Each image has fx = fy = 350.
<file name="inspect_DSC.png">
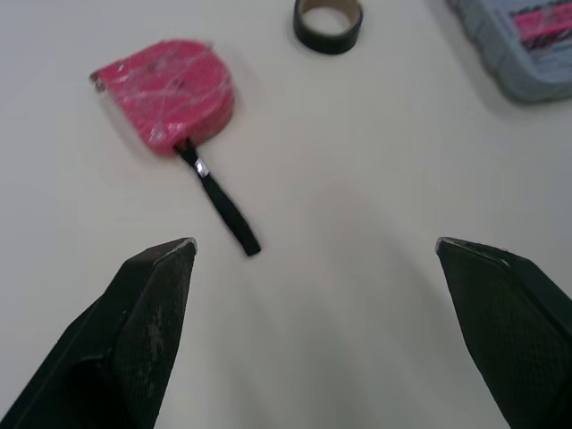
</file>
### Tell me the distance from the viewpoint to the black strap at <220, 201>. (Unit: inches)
approximately 6.8 inches

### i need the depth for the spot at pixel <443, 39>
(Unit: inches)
approximately 8.5 inches

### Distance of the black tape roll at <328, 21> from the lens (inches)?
approximately 8.6 inches

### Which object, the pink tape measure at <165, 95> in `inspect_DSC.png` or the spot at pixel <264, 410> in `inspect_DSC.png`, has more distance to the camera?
the pink tape measure at <165, 95> in `inspect_DSC.png`

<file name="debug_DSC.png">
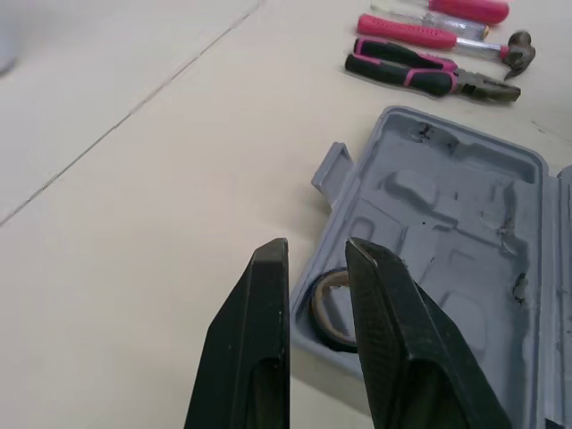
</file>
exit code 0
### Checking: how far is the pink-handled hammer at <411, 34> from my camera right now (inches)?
approximately 14.4 inches

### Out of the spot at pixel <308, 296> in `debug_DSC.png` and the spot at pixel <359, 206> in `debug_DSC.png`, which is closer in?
the spot at pixel <308, 296> in `debug_DSC.png`

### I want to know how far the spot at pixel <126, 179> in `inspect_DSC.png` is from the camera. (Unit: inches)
approximately 7.1 inches

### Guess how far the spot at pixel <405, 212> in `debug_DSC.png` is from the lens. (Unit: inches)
approximately 8.8 inches

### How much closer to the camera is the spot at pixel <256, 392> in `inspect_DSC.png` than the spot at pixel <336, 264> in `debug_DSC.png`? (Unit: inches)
2.6 inches

